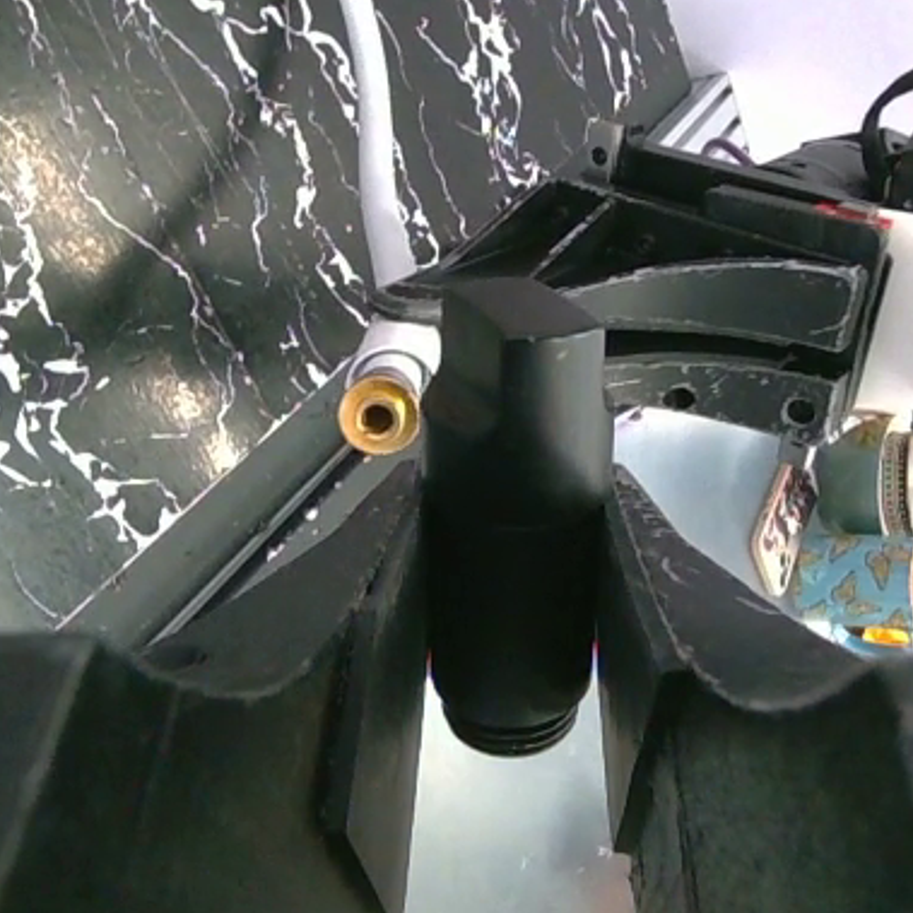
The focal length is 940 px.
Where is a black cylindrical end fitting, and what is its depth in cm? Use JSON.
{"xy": [521, 427], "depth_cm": 11.3}
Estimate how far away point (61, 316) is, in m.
0.35
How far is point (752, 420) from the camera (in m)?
0.26
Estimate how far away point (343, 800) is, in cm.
6.7
